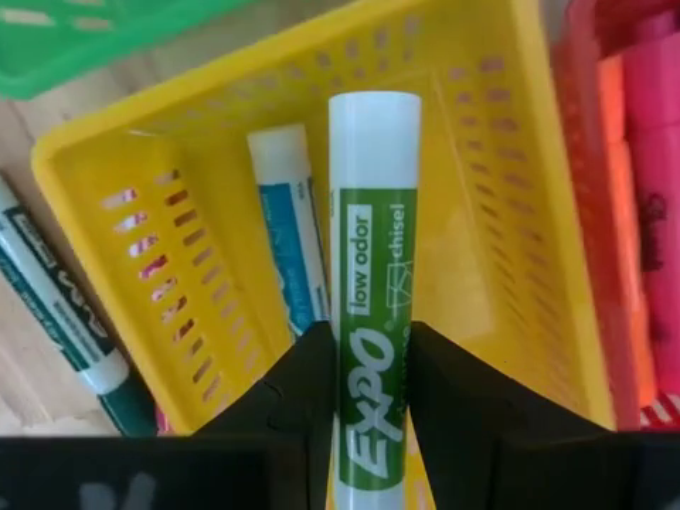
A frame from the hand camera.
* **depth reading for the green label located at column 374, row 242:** 3.4 in
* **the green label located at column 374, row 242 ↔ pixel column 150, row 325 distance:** 2.9 in
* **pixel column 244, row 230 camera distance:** 6.4 in
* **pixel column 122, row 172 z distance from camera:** 5.0 in
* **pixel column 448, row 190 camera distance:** 6.1 in
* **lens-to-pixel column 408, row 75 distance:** 5.6 in
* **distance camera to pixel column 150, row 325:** 5.0 in
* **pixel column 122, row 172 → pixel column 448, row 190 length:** 4.0 in
